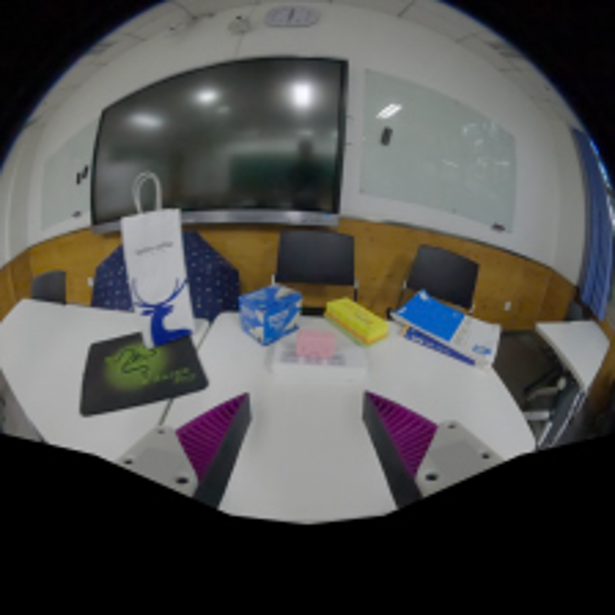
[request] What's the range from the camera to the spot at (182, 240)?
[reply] 115 cm
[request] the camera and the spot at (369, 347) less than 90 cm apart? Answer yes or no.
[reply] Yes
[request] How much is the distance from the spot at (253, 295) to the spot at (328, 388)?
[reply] 26 cm
